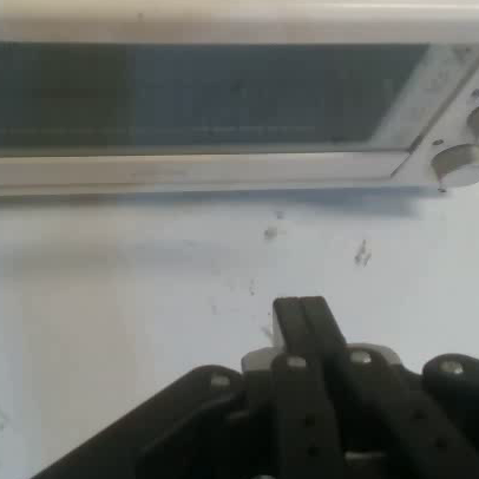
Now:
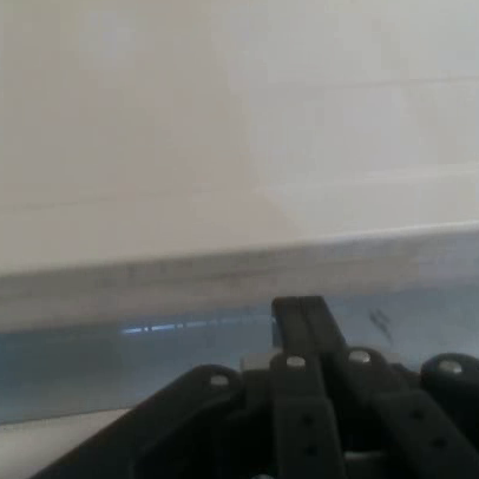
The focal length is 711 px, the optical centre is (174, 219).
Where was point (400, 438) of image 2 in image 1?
on the gripper
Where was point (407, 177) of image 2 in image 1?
out of view
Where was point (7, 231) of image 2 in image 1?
out of view
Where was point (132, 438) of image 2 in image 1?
on the gripper
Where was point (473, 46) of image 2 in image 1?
out of view
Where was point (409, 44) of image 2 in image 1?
out of view
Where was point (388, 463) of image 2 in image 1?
on the gripper
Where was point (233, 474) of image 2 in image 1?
moved
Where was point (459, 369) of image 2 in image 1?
on the gripper
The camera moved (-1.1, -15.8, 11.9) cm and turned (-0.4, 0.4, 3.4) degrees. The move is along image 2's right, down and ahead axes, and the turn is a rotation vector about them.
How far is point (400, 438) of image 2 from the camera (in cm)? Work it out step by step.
In image 1: it moves with the camera, so can't triangulate
Depth ~ 10.6 cm
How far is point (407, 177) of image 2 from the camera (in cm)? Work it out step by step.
In image 1: out of view, so can't triangulate
Depth ~ 22.3 cm
